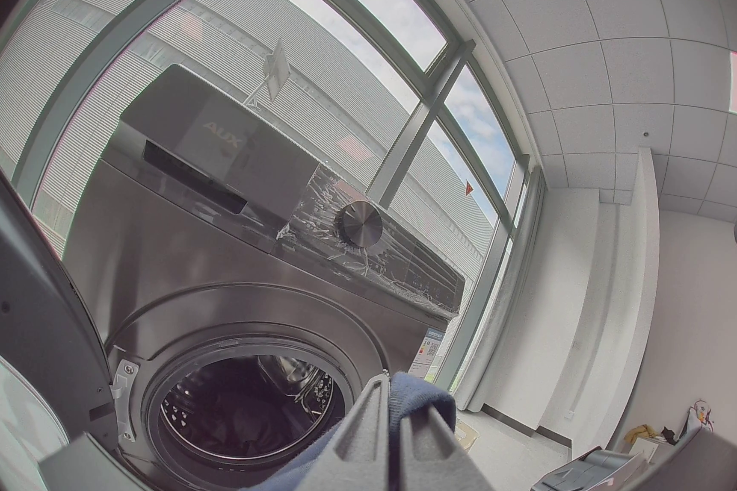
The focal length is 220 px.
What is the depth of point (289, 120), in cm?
86.0
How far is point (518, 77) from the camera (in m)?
1.40
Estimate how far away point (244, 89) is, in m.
0.70
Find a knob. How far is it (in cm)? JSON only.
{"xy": [361, 225], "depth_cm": 27.0}
